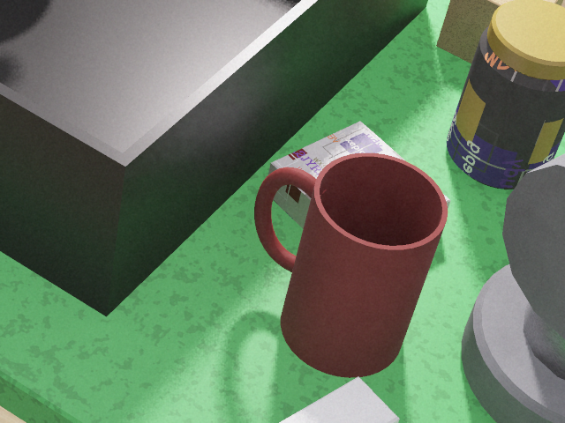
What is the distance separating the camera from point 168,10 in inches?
40.24

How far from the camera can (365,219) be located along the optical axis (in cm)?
82.5

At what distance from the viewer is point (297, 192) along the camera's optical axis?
88.3 cm

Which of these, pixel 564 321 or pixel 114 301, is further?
pixel 114 301

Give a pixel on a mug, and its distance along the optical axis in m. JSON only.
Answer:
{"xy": [350, 275], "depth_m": 0.759}

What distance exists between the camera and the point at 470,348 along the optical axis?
819mm

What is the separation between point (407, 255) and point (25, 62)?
0.339m

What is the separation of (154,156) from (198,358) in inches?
4.87

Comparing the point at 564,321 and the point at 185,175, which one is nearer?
the point at 564,321

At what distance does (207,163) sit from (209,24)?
0.211 metres

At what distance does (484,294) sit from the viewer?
0.833 m

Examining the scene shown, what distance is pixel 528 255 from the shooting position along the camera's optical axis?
0.753 m

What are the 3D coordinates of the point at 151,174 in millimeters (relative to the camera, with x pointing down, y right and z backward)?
(-20, -71, -771)

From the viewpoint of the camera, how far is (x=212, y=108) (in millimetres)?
800

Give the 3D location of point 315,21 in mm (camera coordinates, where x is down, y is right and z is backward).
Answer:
(-117, 20, -879)

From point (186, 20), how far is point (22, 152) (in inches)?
10.77

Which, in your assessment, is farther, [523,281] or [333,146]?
[333,146]

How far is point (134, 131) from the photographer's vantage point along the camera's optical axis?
927 millimetres
